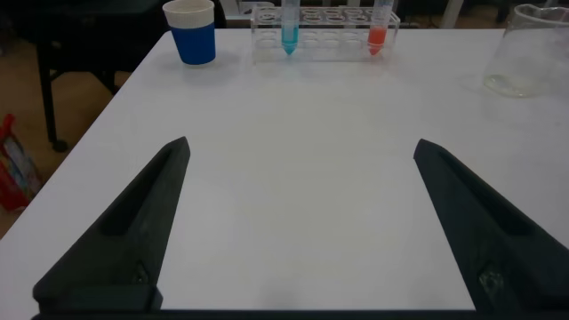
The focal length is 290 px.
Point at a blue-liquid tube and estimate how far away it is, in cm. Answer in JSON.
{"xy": [291, 28], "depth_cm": 45.9}
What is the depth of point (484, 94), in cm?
42.4
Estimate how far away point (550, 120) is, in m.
0.378
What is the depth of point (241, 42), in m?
0.560
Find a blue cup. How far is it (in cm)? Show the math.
Pixel: (188, 13)
Endpoints: (172, 33), (213, 31)
Apparent size = √((213 − 172)² + (33 − 31)²) = 41 px
True size ≈ 6.2 cm
Depth = focal length × true size / apparent size = 290 × 6.2 / 41 = 43.9 cm
